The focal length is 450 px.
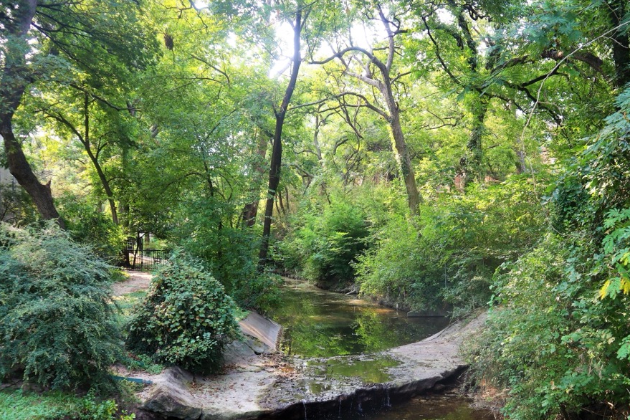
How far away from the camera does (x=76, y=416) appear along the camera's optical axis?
5465 mm

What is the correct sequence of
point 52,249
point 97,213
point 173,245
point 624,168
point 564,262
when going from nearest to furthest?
point 624,168 < point 564,262 < point 52,249 < point 173,245 < point 97,213

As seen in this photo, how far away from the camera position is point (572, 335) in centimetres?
442

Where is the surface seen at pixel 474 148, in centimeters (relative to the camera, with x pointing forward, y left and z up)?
(1475, -533, 207)

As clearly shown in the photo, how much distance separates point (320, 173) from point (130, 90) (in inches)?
462

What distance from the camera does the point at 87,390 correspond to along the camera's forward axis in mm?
5996

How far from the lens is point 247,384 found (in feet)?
25.3

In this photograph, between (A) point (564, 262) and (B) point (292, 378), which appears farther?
(B) point (292, 378)

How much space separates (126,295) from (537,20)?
8038 millimetres

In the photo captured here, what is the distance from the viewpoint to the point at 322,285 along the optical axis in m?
23.4

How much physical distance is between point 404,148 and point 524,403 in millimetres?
12021

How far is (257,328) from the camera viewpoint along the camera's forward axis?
11.4 meters

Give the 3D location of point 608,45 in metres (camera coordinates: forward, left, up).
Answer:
(7.84, -5.26, 2.94)

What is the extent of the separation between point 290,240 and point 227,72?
1084 cm

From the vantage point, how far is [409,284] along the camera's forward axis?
14.2m

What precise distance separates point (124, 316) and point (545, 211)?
702cm

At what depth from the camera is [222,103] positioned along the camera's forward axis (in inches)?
649

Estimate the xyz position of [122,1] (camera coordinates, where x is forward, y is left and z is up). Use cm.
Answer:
(1239, 528, 573)

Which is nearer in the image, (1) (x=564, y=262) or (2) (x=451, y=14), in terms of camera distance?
(1) (x=564, y=262)

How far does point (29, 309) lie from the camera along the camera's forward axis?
18.0ft

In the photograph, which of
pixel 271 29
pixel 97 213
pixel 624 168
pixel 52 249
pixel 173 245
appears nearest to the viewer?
pixel 624 168

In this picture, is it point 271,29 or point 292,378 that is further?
point 271,29

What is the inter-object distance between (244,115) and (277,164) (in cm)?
181
